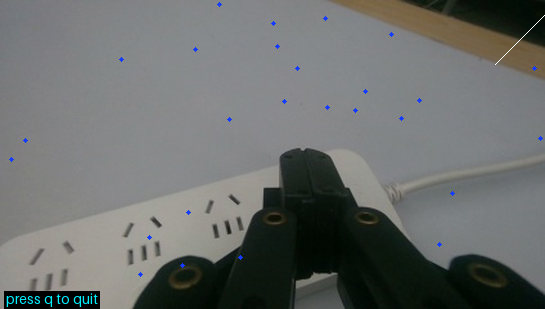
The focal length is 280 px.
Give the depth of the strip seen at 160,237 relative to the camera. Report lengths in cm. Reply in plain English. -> The strip seen at 160,237 sits about 14.0 cm away.
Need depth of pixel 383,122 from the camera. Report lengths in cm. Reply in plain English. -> 22.7 cm.
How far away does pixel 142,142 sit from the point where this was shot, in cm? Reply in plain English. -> Around 21.3 cm.
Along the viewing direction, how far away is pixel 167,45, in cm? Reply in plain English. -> Pixel 167,45 sits about 28.5 cm away.
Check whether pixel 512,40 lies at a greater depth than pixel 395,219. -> Yes
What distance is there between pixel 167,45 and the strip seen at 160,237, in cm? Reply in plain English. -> About 21.7 cm apart.
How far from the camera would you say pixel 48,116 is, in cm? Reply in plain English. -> Somewhere near 22.7 cm.
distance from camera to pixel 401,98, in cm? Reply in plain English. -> Depth: 24.3 cm.
